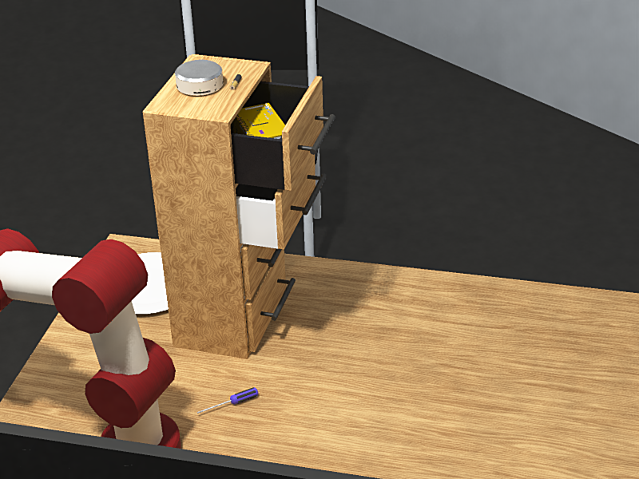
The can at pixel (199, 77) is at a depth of 2.06 metres.
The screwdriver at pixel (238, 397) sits 2.19 metres from the camera.
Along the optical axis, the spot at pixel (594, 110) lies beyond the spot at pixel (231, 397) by 2.23 metres.
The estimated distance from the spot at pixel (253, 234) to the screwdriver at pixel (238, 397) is 0.31 metres.
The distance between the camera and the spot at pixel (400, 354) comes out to 2.30 metres.
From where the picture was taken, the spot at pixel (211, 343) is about 2.30 metres away.
